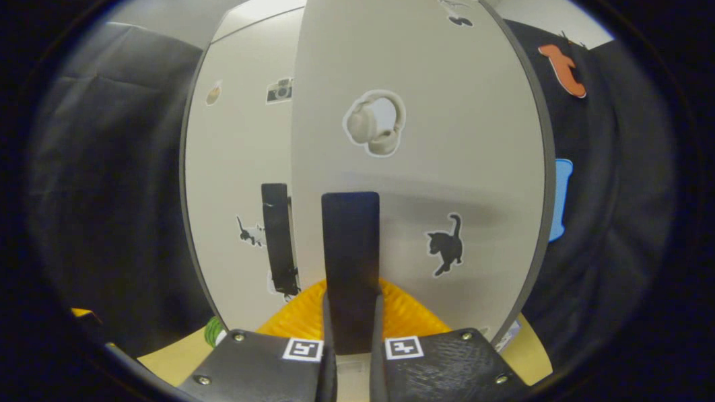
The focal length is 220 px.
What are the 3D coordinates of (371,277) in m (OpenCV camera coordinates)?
(0.009, 0.050, 0.119)

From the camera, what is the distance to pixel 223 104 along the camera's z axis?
24.5 cm

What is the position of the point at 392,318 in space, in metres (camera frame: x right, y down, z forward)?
(0.017, 0.067, 0.092)

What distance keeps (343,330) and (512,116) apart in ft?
0.834

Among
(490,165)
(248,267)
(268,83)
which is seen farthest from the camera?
(248,267)

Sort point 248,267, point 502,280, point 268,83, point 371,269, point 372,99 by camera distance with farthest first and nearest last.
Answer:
point 248,267
point 268,83
point 502,280
point 372,99
point 371,269

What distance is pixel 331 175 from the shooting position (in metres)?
0.143

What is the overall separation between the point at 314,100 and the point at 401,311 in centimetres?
16.0

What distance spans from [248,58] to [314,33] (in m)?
0.189

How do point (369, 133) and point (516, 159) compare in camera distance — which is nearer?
point (369, 133)

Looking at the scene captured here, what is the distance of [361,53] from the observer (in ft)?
0.435

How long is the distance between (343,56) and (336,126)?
68 millimetres

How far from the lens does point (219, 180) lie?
0.261 meters

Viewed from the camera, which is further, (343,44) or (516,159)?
(516,159)

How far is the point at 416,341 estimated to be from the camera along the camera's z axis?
0.218ft

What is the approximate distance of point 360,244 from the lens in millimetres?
116

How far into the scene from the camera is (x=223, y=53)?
0.235 meters

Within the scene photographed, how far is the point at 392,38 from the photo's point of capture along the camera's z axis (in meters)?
0.133

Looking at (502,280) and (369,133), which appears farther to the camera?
(502,280)

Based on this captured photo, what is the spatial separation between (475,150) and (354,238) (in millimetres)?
130

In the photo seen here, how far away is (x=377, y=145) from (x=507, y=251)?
179 mm

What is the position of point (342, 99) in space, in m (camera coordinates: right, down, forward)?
(-0.010, -0.080, 0.137)

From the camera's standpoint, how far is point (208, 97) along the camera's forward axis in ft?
0.816
